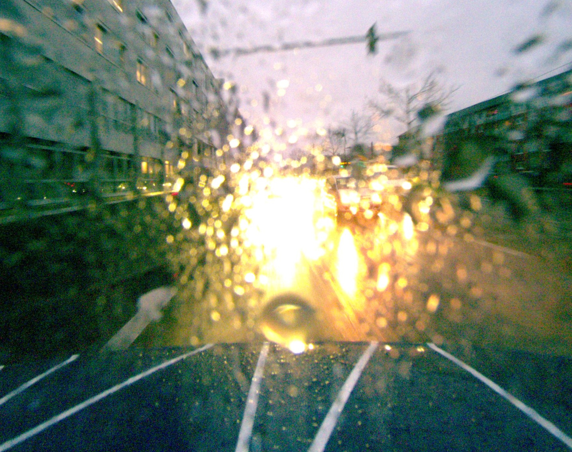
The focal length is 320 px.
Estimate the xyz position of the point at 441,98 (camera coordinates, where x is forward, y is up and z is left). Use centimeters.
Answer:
(1843, 749, -908)

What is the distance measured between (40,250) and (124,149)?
13847 millimetres

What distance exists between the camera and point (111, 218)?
42.0ft

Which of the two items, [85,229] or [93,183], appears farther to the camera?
[93,183]

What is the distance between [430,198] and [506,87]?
8.92m

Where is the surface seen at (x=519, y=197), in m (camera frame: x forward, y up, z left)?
(20.29, 1.91, -14.10)

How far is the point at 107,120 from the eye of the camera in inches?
680

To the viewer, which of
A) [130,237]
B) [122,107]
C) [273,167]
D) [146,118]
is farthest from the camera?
[273,167]

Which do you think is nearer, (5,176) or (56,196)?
(5,176)

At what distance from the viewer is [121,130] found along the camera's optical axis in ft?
73.5

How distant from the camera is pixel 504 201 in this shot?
17978 mm

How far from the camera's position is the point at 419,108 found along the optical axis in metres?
18.8

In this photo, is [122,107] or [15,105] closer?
[15,105]

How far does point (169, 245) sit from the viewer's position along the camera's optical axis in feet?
30.0

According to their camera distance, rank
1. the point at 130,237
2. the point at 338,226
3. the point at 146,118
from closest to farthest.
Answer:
1. the point at 130,237
2. the point at 338,226
3. the point at 146,118

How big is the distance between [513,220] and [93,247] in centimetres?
1263

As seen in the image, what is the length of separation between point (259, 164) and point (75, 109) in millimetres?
53559

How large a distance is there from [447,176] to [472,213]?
72.6 m

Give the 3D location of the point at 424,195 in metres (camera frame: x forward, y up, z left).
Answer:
(17.71, 1.74, -7.44)

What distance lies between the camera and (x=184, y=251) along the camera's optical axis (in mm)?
7734

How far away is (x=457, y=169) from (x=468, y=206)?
72959 mm

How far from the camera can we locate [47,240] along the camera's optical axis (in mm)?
8853

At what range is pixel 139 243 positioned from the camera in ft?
28.3
